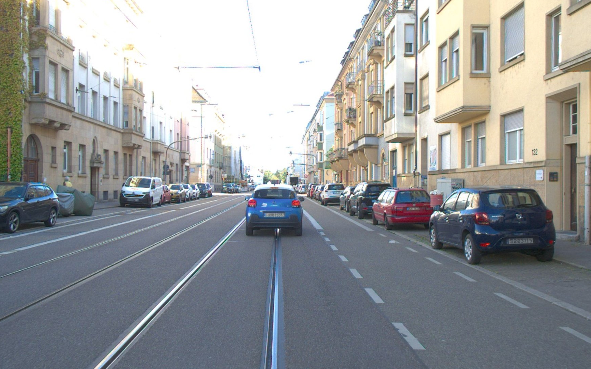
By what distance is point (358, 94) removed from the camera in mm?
52035

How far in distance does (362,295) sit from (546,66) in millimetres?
11369

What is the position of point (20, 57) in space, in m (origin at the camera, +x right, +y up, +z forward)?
(-13.05, 5.76, 26.21)

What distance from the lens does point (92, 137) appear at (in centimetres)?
3626

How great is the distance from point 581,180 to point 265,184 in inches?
341

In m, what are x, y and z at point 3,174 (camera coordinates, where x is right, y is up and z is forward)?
(-13.65, 0.45, 25.83)

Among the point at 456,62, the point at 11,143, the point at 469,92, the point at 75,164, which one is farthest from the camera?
the point at 75,164

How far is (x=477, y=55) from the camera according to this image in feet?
76.6

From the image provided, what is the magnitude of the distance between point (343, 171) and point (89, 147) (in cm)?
3397

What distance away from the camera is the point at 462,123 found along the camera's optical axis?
23.2 m

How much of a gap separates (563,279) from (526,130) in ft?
29.9

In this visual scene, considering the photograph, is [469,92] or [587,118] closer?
[587,118]

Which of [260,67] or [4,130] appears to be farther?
[4,130]

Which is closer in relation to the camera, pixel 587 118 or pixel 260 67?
pixel 587 118

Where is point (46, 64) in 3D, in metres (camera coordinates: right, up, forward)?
(-12.36, 5.67, 27.30)

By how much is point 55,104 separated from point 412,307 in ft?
84.5

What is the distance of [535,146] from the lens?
16520mm

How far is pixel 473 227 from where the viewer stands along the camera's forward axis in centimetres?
1106

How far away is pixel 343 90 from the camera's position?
2646 inches

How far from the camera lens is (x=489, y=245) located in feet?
35.4

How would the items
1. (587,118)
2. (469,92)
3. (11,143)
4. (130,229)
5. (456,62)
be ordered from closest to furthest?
1. (587,118)
2. (130,229)
3. (469,92)
4. (456,62)
5. (11,143)

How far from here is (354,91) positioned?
5585 centimetres

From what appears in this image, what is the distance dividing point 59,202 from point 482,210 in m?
16.0
